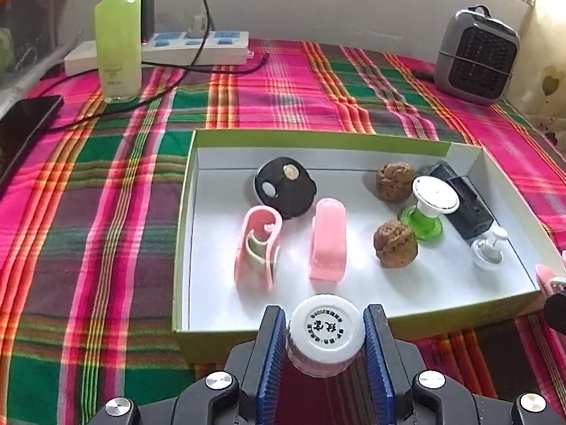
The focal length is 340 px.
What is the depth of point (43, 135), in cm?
22.8
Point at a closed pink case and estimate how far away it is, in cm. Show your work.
Pixel: (328, 240)
Endpoints: (310, 242), (346, 242)
Span in pixels = 346 − 310 = 36 px
Real span ≈ 1.9 cm
Distance = focal length × real span ÷ span in pixels = 340 × 1.9 ÷ 36 = 17.9 cm
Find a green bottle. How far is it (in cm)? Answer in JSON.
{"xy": [119, 31], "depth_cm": 23.4}
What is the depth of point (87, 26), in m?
0.410
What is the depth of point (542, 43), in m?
0.553
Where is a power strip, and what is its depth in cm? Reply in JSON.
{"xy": [170, 48], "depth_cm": 34.0}
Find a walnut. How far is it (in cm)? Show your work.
Pixel: (394, 243)
Endpoints: (383, 224), (407, 266)
Span in pixels = √((407 − 383)² + (266 − 224)²) = 48 px
Real span ≈ 2.9 cm
Distance = focal length × real span ÷ span in pixels = 340 × 2.9 ÷ 48 = 20.5 cm
